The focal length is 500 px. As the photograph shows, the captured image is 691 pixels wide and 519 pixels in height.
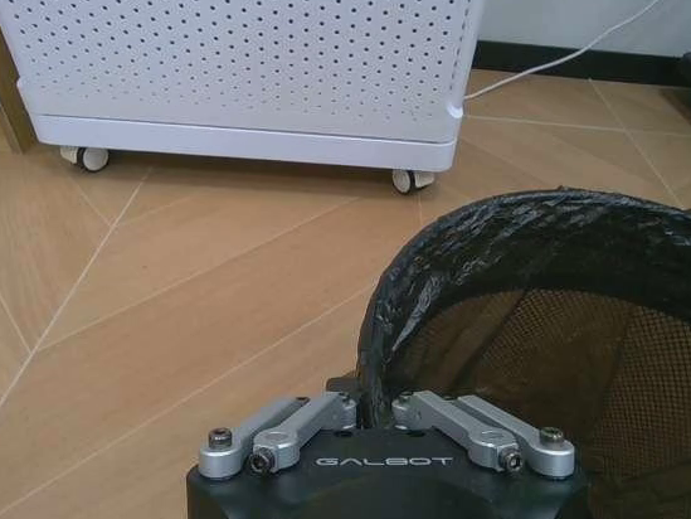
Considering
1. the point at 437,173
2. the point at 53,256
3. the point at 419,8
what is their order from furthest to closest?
the point at 437,173, the point at 53,256, the point at 419,8

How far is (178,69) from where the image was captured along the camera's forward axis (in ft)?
1.941

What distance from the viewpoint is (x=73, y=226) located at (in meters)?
0.636

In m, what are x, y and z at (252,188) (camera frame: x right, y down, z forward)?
(-0.135, -0.103, 0.721)

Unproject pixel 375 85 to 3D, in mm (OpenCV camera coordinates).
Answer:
(36, -208, 597)

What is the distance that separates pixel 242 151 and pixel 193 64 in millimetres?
124

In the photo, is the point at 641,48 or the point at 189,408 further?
the point at 641,48

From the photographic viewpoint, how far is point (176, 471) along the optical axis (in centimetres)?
41.9

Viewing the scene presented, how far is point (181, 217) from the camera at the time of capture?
664 mm

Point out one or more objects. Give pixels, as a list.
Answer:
- bin (530, 253)

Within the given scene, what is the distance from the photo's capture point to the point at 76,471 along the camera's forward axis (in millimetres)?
413

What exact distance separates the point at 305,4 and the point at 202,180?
297 mm

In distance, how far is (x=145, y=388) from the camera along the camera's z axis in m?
0.475

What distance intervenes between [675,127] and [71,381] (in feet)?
3.569

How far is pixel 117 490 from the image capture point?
0.405 metres

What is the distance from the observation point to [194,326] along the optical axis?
534 mm

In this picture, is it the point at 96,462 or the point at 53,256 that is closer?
the point at 96,462

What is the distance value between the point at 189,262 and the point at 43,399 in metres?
0.216
